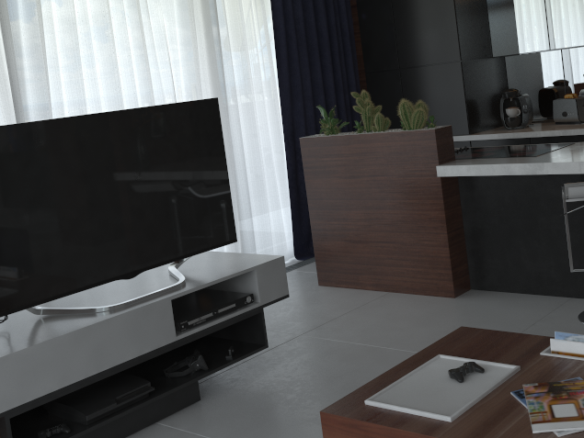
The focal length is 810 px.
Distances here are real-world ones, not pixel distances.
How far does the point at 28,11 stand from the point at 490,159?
2.72 metres

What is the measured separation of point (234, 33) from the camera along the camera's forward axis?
5.72 meters

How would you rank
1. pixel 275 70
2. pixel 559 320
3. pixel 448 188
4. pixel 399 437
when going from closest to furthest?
pixel 399 437
pixel 559 320
pixel 448 188
pixel 275 70

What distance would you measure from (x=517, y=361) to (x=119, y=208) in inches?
69.5

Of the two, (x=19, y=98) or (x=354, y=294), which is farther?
(x=354, y=294)

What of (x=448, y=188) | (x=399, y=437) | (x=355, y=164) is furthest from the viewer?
(x=355, y=164)

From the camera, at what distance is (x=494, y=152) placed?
4.67 metres

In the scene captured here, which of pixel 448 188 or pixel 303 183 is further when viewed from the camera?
pixel 303 183

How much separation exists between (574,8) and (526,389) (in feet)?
13.7

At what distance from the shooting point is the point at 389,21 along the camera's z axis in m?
6.31

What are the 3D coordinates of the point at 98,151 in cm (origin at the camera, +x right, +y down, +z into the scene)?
(-80, -28, 342)

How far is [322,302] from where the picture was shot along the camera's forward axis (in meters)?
4.91

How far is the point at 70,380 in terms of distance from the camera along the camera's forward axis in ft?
10.3

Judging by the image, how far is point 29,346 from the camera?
3017 millimetres

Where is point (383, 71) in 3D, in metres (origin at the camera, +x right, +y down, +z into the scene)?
(0.73, -1.20, 6.47)

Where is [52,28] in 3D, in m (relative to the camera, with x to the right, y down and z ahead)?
(-1.37, -1.10, 4.69)

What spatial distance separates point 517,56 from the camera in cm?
633

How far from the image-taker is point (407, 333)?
4115 mm

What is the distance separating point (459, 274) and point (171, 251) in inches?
69.2

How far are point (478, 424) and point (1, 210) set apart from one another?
1917 mm

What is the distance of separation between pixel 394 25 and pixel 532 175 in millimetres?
2442

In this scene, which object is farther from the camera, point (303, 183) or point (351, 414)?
point (303, 183)

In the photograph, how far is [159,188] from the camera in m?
3.64
